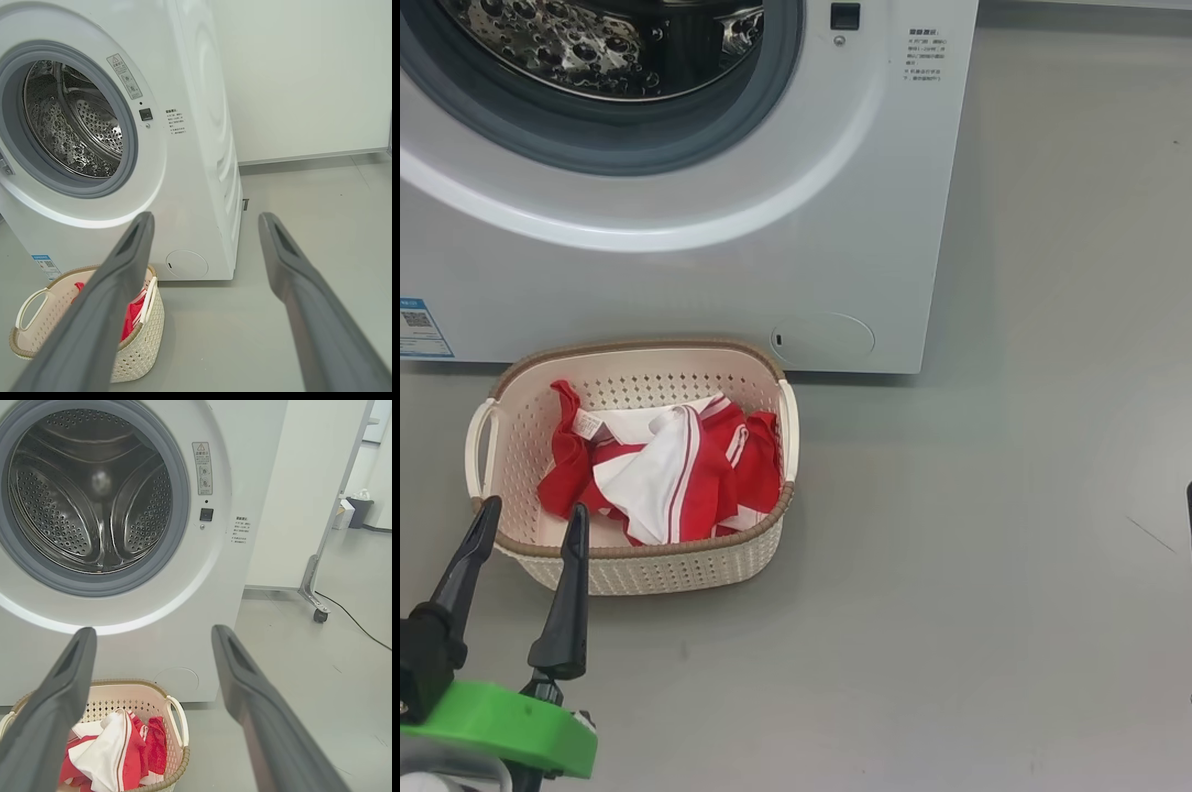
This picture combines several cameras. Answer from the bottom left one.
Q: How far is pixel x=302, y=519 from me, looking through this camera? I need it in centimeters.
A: 114.8
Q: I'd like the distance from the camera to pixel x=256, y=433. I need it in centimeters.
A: 43.0
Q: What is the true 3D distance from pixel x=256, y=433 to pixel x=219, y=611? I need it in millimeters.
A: 299
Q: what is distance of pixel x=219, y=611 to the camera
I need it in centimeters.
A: 56.2
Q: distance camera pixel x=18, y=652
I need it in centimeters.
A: 49.7
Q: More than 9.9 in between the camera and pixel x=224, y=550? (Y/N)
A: Y
